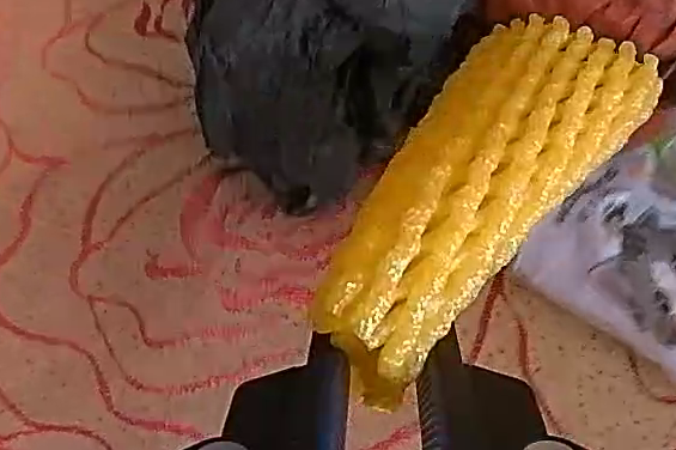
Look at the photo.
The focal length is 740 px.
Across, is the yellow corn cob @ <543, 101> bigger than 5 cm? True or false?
false

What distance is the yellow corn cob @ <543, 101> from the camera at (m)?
0.123 m

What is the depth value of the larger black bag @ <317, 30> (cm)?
17.3 cm

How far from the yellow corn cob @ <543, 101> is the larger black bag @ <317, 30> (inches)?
2.7 in

